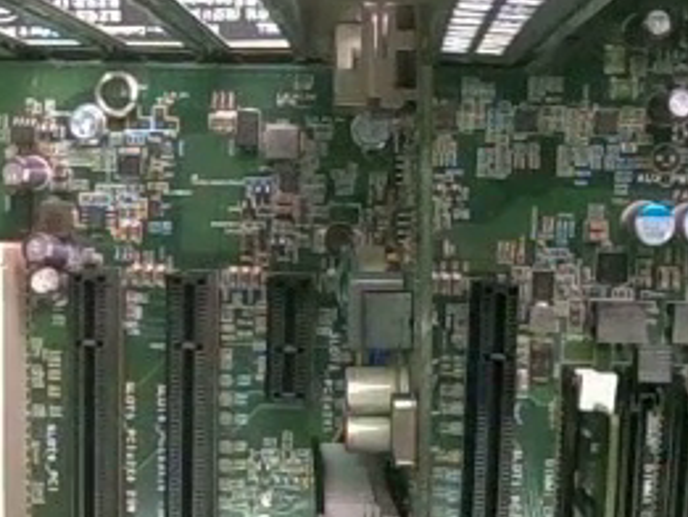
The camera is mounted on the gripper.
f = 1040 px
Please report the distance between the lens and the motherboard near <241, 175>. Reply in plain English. I'd say 214 mm.
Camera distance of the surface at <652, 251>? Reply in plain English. Its depth is about 211 mm.
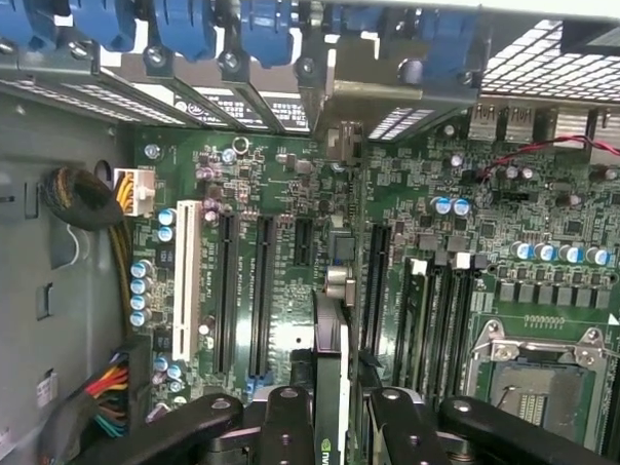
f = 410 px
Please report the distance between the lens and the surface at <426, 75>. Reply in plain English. I'd say 103 mm.
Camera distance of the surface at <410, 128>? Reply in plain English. Its depth is about 159 mm.
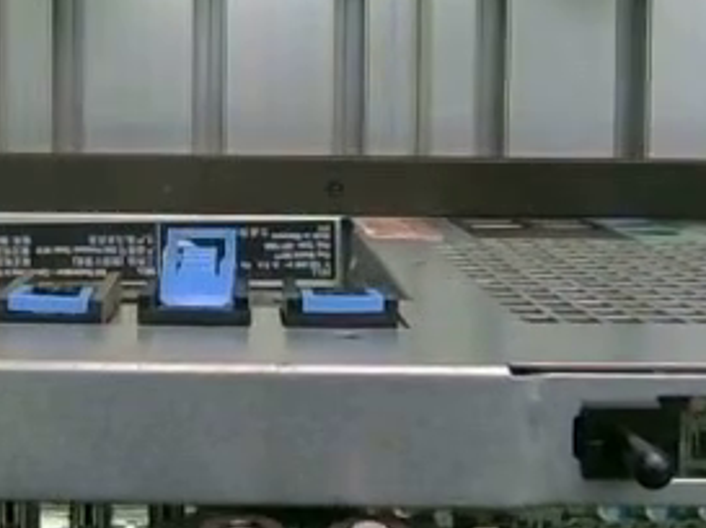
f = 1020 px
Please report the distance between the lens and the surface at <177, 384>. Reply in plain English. I'd say 120 mm.
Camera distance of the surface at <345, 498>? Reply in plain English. Its depth is about 124 mm.
